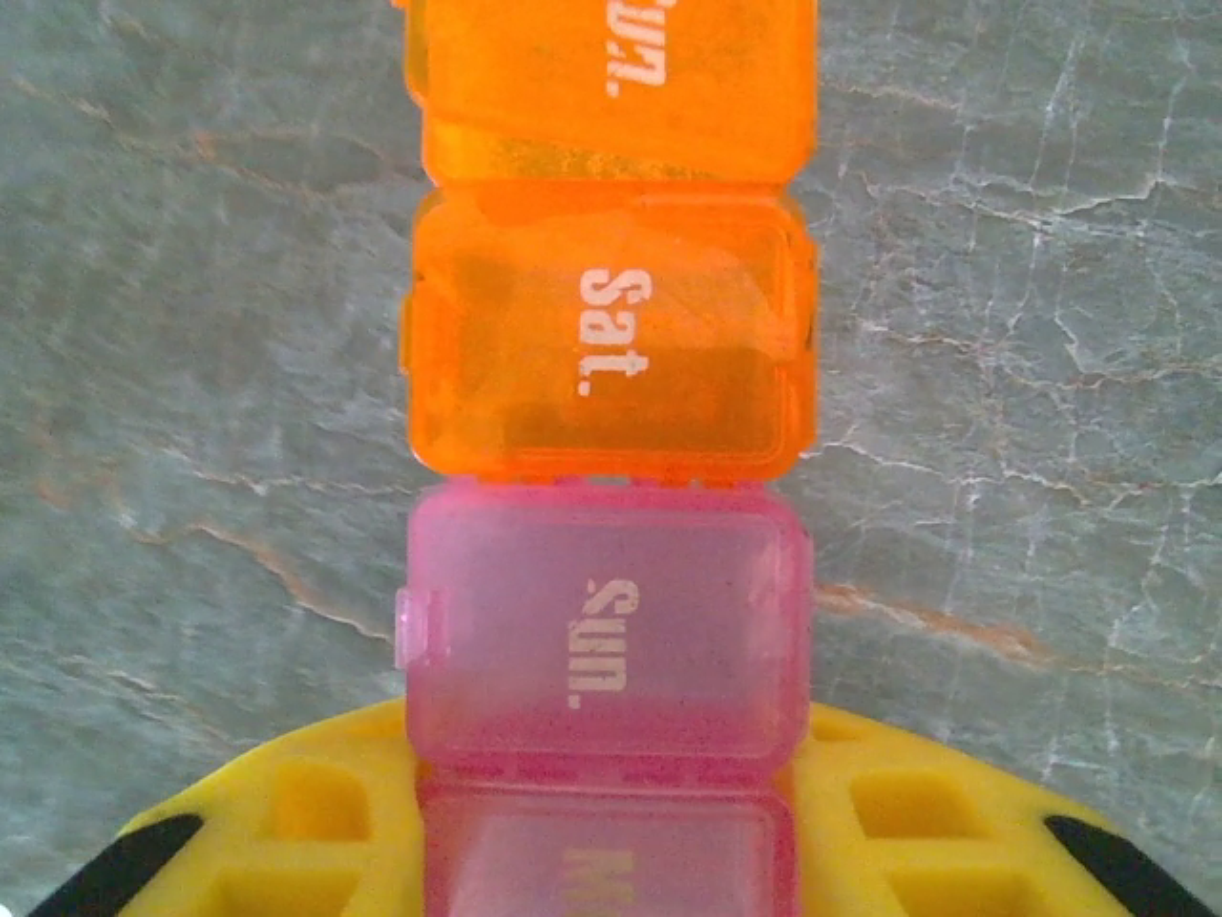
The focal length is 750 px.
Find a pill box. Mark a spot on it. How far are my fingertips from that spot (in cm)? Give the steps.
Where the fingertips would meet: pixel (621, 733), depth ≈ 9.3 cm
Pill box: pixel (600, 325), depth ≈ 7.2 cm
Forward = object depth - fingertip depth = 7.2 - 9.3 = -2.1 cm
Right of the fingertips ≈ -0.2 cm
Down from the fingertips ≈ -4.7 cm
Straight-line distance = sqrt(forward^2 + right^2 + down^2) = sqrt((-2.1)^2 + (-0.2)^2 + (-4.7)^2) = 5.2 cm
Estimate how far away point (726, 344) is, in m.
0.071
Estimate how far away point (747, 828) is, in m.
0.062
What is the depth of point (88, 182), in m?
0.210
